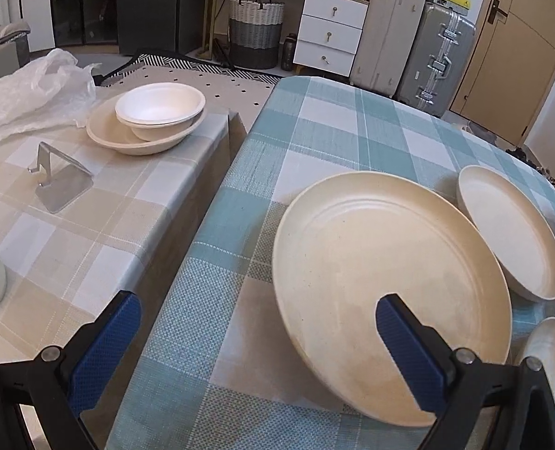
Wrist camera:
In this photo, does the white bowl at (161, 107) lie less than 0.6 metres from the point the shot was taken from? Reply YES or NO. YES.
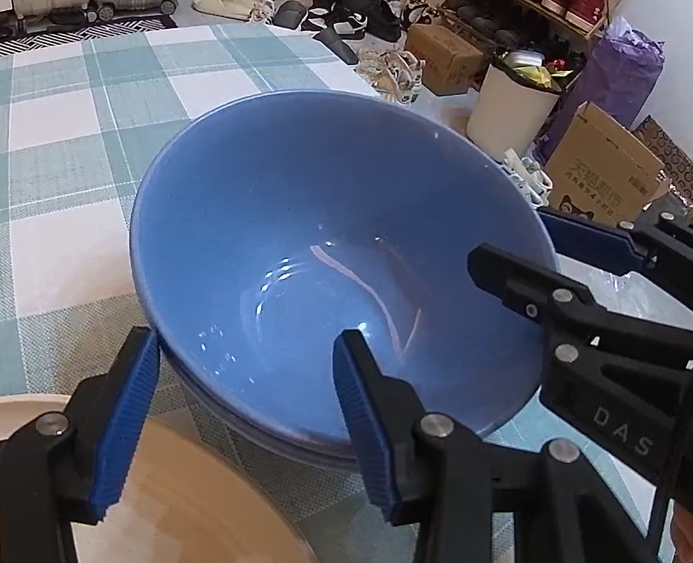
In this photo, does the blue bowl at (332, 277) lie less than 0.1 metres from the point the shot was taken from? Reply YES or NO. NO.
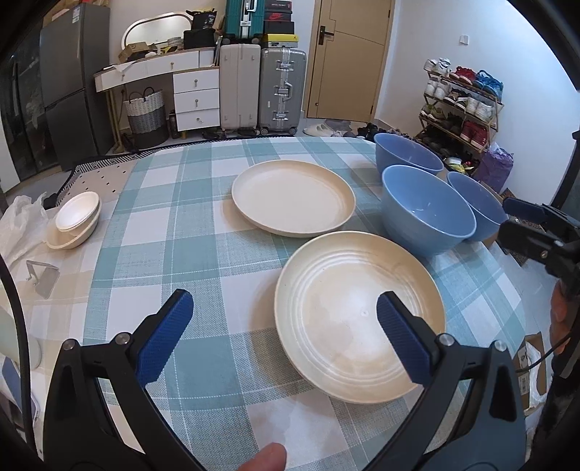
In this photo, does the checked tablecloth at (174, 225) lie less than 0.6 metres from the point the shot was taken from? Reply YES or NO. YES.
